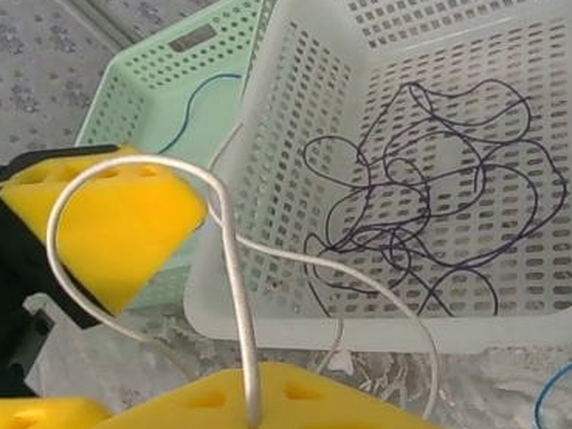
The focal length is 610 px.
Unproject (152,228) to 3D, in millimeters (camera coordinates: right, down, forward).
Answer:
(-40, 4, 179)

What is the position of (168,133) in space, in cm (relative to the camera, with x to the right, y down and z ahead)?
(-14.6, -10.0, 73.4)

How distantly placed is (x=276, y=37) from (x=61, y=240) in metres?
0.372

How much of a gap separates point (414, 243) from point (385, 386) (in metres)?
0.102

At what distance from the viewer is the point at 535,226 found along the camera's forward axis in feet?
1.315

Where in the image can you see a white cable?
(241, 322)

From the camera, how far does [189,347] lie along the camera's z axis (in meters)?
0.533

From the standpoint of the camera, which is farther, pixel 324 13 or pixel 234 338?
pixel 324 13

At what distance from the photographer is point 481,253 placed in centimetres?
41.3

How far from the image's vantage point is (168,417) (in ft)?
0.248

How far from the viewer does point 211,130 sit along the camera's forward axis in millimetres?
680

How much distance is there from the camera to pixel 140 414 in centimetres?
7.6

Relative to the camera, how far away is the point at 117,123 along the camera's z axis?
2.415 ft

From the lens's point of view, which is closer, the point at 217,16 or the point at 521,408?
the point at 521,408

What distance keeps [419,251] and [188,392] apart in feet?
1.225

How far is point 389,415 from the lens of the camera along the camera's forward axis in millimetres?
76

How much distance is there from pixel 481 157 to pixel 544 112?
0.054 meters
